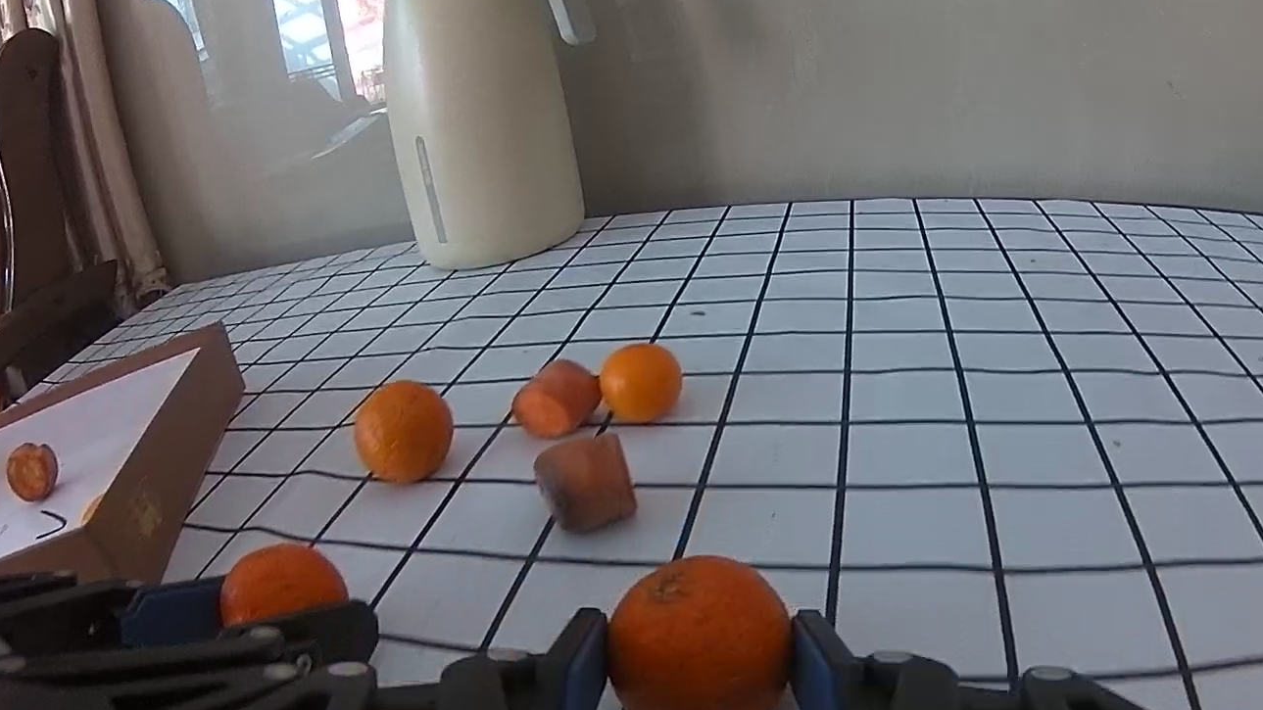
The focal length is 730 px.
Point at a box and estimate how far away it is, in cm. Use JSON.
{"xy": [88, 528], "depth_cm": 19.3}
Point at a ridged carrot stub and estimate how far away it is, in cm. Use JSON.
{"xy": [561, 395], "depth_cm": 27.8}
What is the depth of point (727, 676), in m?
0.124
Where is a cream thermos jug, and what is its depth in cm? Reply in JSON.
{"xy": [474, 99], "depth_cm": 44.2}
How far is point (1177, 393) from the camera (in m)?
0.259
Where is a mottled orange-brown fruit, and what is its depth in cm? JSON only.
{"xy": [698, 638], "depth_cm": 12.5}
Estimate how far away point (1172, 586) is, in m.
0.176
